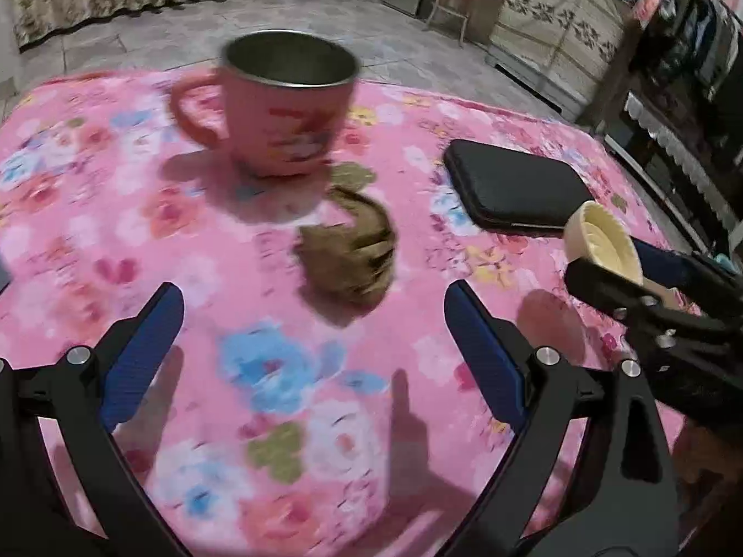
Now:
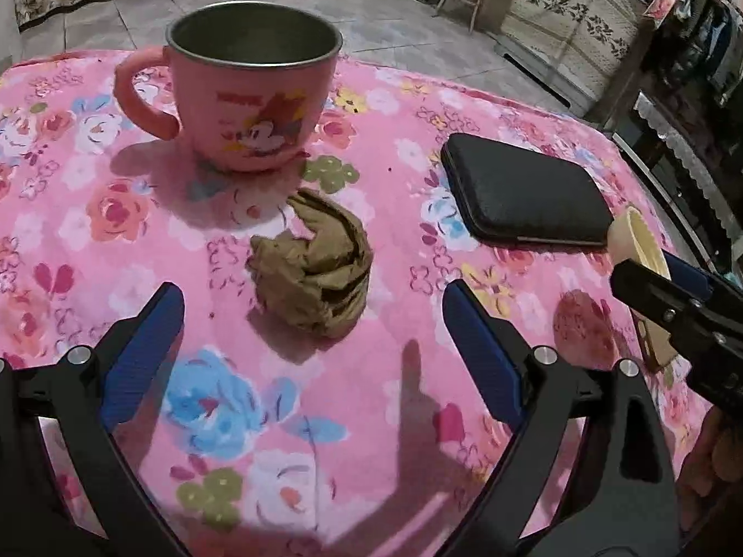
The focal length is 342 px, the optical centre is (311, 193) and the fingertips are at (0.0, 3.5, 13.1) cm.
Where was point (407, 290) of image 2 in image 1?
[423, 267]
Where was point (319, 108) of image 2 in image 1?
[342, 121]
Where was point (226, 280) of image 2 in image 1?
[276, 264]
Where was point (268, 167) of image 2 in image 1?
[301, 172]
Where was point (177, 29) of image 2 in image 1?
[228, 54]
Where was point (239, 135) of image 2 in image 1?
[284, 143]
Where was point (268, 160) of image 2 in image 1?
[304, 165]
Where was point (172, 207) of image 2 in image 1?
[222, 207]
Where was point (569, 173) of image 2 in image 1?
[557, 170]
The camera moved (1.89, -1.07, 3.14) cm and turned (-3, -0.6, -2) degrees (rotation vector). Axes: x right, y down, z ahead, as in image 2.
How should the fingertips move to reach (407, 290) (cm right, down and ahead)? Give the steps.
Same point in image 1: (423, 267)
Lens distortion: small
Without the rotation = (423, 267) rotated by (3, 0.6, 2) degrees = (423, 253)
Disparity in y = 253 - 290 = -37 px
Pixels from centre = 253 - 193 = 60 px
Depth = (focal length * move down - pixels from centre * move ahead) / disparity = (342 * (-1.07) - 60 * 3.14) / (-37) = (-365.94 - 188.4) / (-37) = -554.34 / (-37) = 15.0 cm
Right of the camera: about 4.4 cm
Down from the camera: about 4.5 cm
Offset = (right, down, depth) - fingertips = (4.4, 4.5, 15.0) - (0.0, 3.5, 13.1) = (4.4, 1.0, 1.9) cm
Between the fingers? no
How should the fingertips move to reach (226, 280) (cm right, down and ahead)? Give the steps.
Same point in image 1: (276, 264)
Lens distortion: small
Without the rotation = (276, 264) rotated by (3, 0.6, 2) degrees = (278, 244)
Disparity in x = 278 - 226 = 52 px
Pixels from centre = 278 - 311 = -33 px
Depth = (focal length * move right - pixels from centre * move ahead) / disparity = (342 * 1.89 - (-33) * 3.14) / 52 = (646.38 - (-103.62)) / 52 = 750 / 52 = 14.4 cm
Right of the camera: about -3.7 cm
Down from the camera: about 3.9 cm
Offset = (right, down, depth) - fingertips = (-3.7, 3.9, 14.4) - (0.0, 3.5, 13.1) = (-3.7, 0.4, 1.3) cm
Between the fingers? maybe
